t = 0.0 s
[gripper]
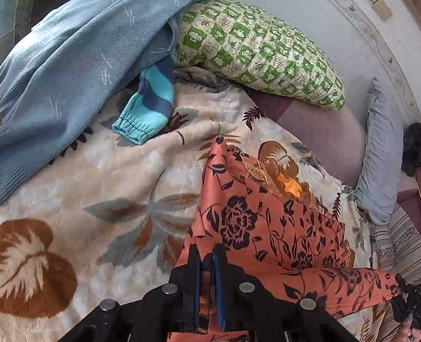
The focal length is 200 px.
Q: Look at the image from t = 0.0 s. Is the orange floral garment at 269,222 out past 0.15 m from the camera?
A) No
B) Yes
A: B)
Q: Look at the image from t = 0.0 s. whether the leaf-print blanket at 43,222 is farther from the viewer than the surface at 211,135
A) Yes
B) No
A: B)
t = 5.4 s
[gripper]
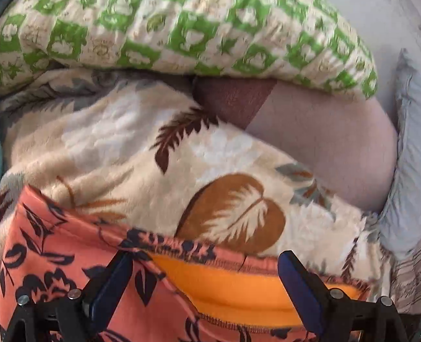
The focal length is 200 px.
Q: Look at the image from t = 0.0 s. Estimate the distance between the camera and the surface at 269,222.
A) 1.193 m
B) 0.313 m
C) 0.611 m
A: B)
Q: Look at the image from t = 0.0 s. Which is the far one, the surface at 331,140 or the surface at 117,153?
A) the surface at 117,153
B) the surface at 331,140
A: B)
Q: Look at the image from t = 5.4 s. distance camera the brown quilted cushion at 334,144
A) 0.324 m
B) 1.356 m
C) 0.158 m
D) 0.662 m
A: A)
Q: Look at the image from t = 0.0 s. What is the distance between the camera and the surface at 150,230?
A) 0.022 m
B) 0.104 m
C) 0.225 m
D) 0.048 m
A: C)
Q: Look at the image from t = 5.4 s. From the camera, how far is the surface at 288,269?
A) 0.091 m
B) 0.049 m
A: A)
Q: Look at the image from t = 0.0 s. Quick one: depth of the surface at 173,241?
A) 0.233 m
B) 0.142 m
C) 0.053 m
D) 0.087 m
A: A)
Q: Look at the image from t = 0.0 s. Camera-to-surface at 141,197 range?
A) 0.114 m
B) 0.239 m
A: B)
